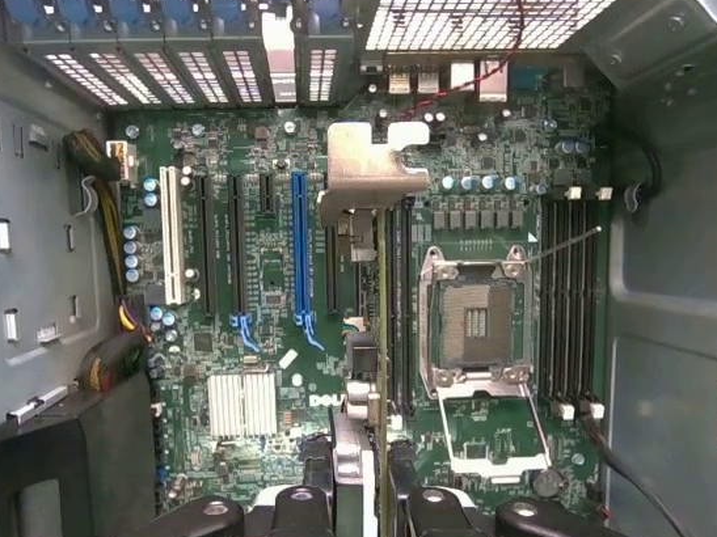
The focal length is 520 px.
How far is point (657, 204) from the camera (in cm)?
30.3
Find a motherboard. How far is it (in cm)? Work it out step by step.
Position in the image: (265, 294)
Endpoints: (128, 288), (604, 292)
Size in pixels = √((604 - 128)² + (292 - 288)²) = 476 px
Physical size ≈ 31.7 cm
Distance from the camera = focal length × physical size / size in pixels = 520 × 31.7 / 476 = 34.6 cm
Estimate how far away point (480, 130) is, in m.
0.334
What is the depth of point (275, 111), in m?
0.329
